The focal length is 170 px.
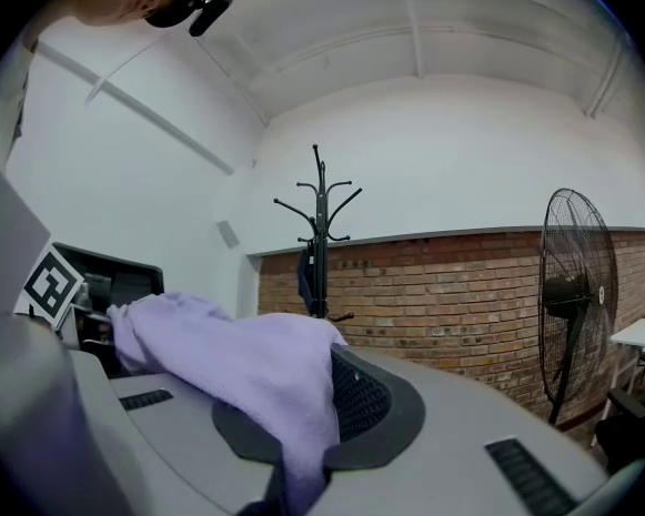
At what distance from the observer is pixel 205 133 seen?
987 millimetres

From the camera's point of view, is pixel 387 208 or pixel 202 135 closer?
pixel 387 208

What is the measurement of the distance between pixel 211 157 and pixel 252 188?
1.436 feet

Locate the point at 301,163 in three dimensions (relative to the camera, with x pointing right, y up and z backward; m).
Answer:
(-0.164, 0.745, -1.222)

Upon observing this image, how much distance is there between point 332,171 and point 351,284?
772mm

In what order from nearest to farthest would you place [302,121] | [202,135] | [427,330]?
[427,330] → [202,135] → [302,121]

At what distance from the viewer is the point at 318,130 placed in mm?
1258

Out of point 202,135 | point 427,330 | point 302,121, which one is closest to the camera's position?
point 427,330

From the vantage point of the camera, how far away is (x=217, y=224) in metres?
1.151

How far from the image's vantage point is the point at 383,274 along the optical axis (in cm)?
94.5

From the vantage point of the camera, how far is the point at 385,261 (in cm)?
95.8

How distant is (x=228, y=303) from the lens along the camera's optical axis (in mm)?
1105

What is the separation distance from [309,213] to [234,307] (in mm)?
841

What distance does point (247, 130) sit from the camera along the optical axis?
4.526 feet

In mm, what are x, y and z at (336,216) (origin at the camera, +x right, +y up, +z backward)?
(87, 248, -992)

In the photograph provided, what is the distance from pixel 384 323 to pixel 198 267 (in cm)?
125.2

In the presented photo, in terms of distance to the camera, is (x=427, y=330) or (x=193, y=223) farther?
(x=193, y=223)

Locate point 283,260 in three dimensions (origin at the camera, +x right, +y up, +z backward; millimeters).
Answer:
(-297, -16, -1261)

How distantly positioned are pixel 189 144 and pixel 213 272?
985mm

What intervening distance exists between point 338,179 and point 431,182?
57.1cm

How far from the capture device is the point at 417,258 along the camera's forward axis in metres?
0.886

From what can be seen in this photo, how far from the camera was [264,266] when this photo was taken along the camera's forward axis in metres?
1.330
